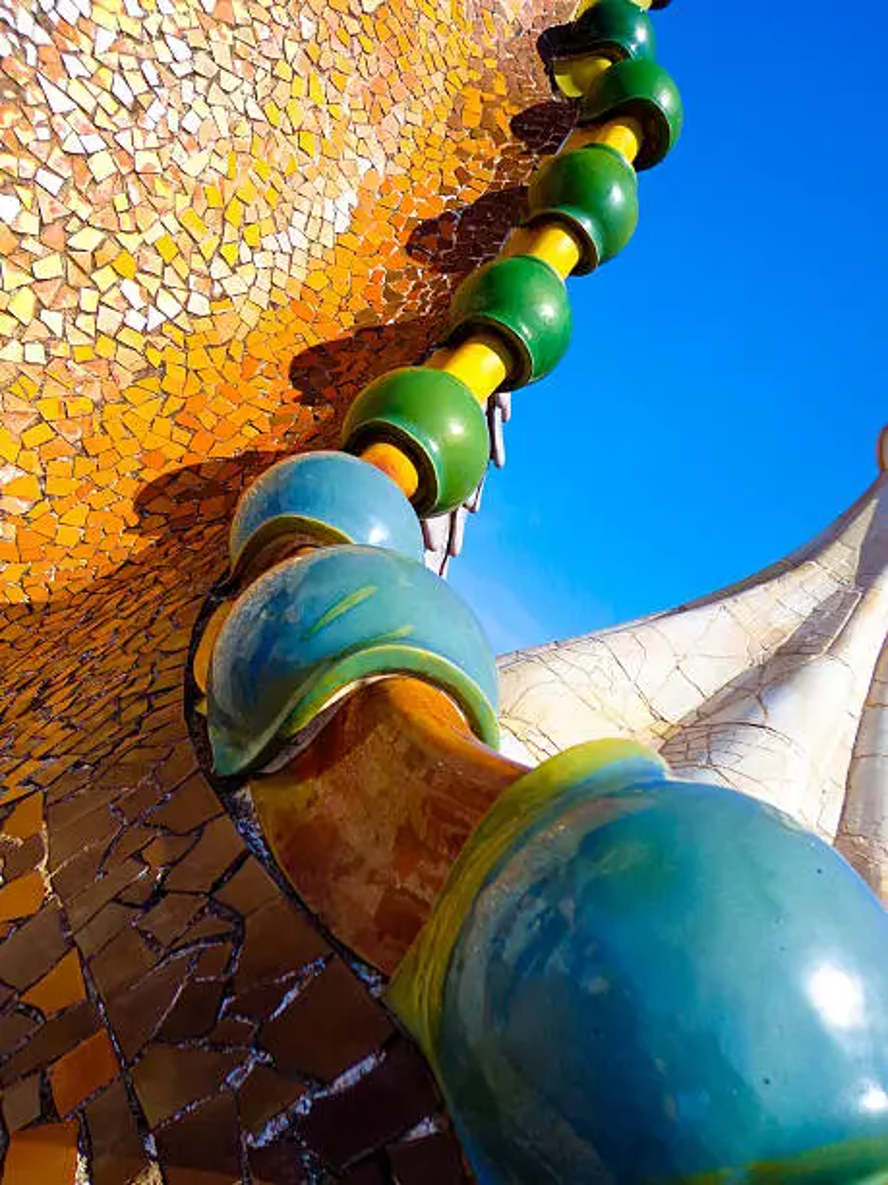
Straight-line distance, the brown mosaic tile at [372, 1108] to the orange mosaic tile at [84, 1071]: 21.8 centimetres.
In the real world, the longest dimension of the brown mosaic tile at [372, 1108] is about 8.8 centimetres.
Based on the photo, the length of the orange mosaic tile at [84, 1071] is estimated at 6.1 centimetres.
